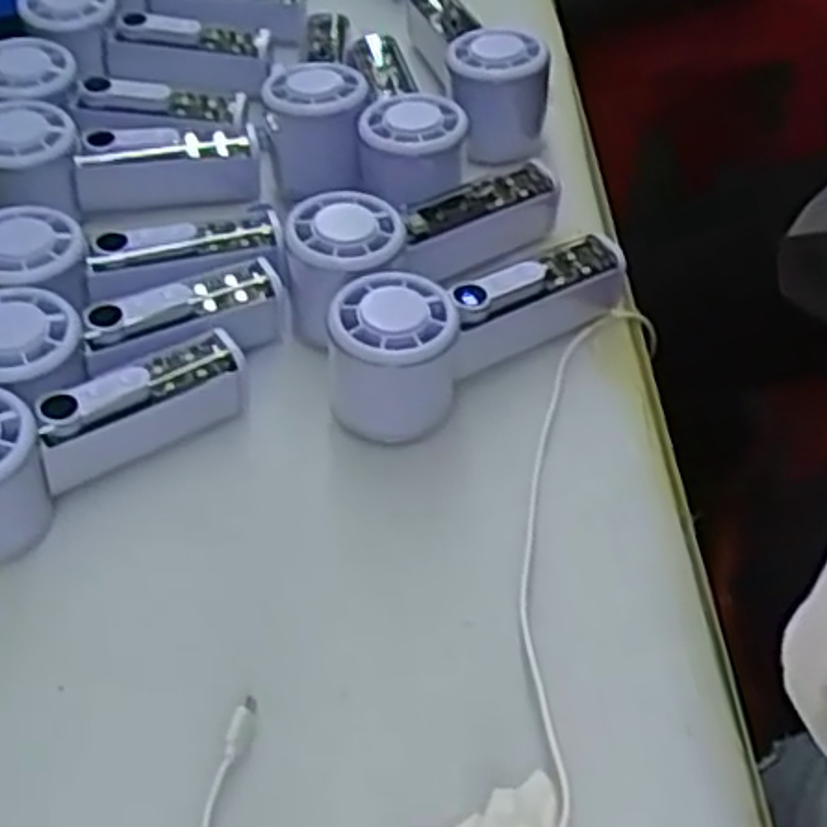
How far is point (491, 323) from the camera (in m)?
0.497
